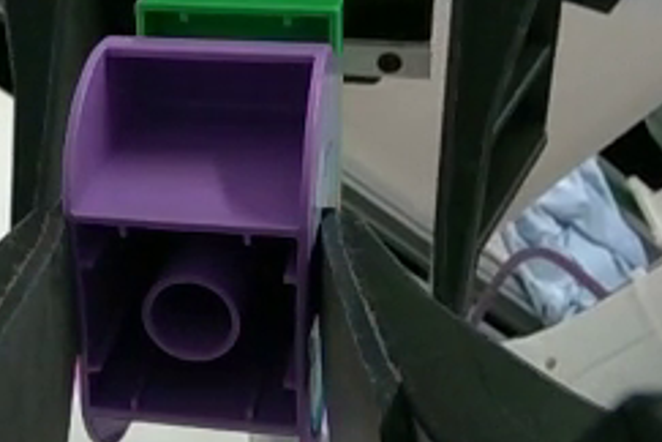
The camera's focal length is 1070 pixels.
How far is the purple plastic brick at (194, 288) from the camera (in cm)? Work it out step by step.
Physical span ≈ 5.1 cm
Opposite edges: (187, 423), (207, 41)
Span in pixels = √((207 − 187)² + (423 − 41)²) = 383 px
Depth = focal length × physical span ÷ span in pixels = 1070 × 5.1 ÷ 383 = 14.2 cm
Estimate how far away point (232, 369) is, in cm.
14.5
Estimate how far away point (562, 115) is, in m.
0.943
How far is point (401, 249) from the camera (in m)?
0.981
